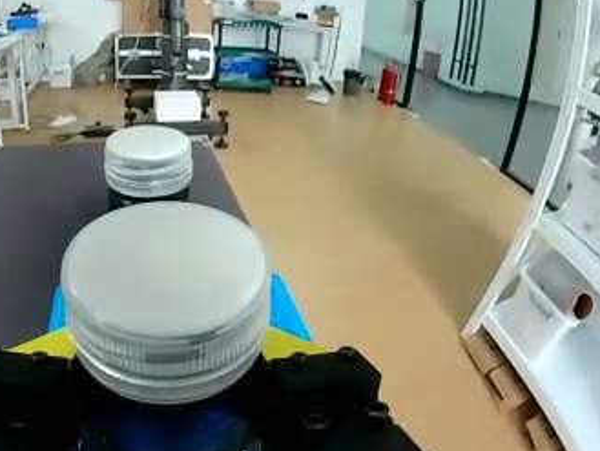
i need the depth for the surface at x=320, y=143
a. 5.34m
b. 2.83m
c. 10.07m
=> b.
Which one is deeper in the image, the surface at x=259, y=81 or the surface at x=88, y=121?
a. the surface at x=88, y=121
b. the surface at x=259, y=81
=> b.
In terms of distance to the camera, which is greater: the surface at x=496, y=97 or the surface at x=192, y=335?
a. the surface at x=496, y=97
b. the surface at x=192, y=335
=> a.
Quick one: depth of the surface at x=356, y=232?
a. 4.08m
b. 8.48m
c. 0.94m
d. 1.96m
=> d.
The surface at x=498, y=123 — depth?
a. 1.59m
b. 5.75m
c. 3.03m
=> c.
